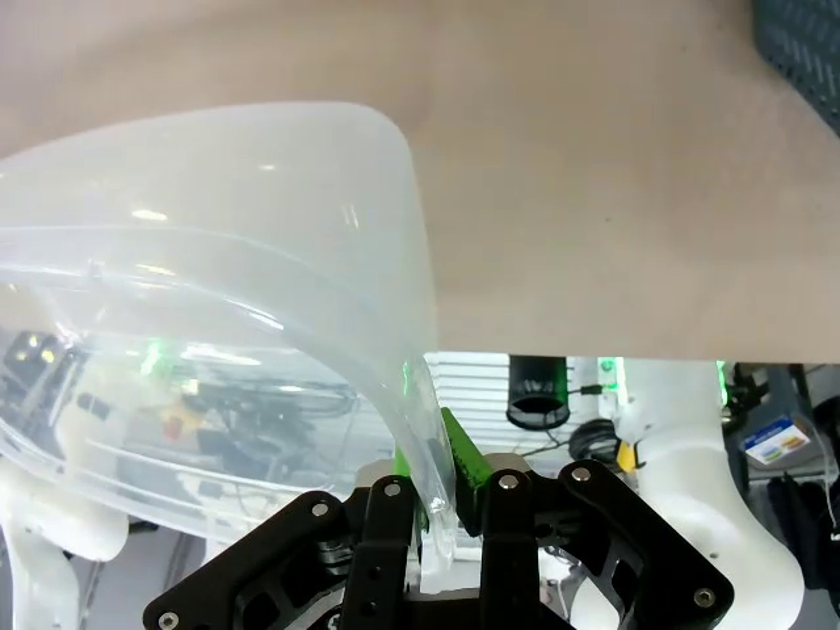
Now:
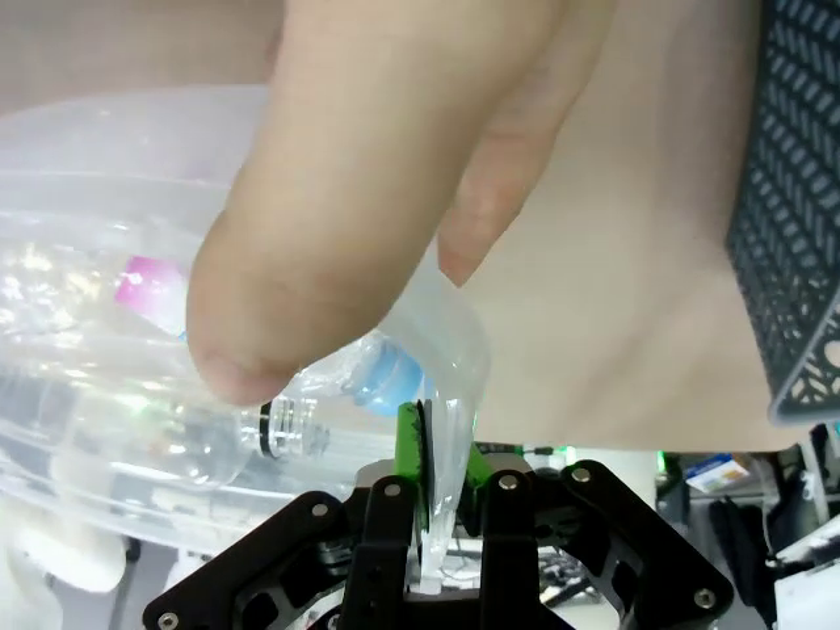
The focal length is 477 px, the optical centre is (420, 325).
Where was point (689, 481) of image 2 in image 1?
[748, 450]
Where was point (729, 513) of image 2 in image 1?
[788, 491]
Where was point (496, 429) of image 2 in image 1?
[528, 329]
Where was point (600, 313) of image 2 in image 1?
[630, 136]
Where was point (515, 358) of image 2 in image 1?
[537, 213]
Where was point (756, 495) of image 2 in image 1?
[816, 473]
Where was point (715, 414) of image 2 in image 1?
[786, 299]
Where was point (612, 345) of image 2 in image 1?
[652, 187]
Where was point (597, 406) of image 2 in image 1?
[646, 285]
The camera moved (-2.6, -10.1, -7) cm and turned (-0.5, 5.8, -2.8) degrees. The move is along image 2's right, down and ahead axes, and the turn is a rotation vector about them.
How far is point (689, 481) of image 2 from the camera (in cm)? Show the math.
Same point in image 1: (748, 450)
Lens distortion: too large to triangulate
Depth ≈ 143.1 cm
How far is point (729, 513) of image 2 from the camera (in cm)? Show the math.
Same point in image 1: (788, 491)
Lens distortion: too large to triangulate
Depth ≈ 205.3 cm
